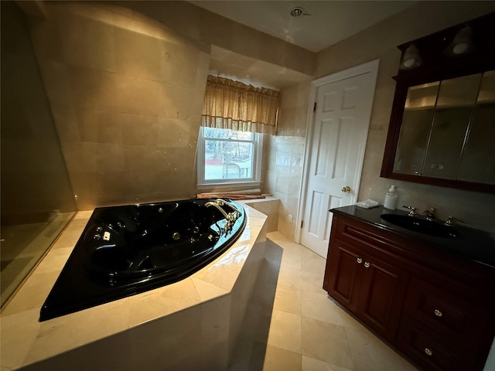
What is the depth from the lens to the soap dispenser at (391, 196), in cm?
159.4
